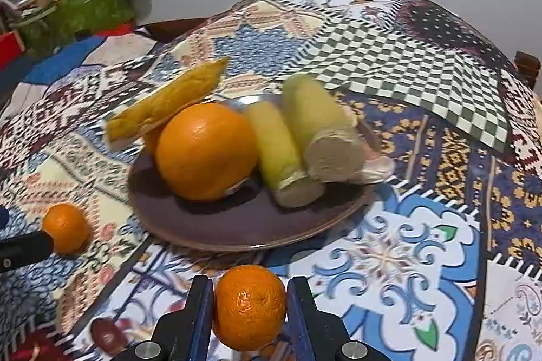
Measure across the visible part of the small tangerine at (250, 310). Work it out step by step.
Physical size ≈ 3.4 cm
Edge pixels: (250, 264), (250, 352)
Apparent size = 352 − 264 = 88 px
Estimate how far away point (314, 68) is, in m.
0.363
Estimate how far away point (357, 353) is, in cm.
7.4
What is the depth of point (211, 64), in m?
0.226
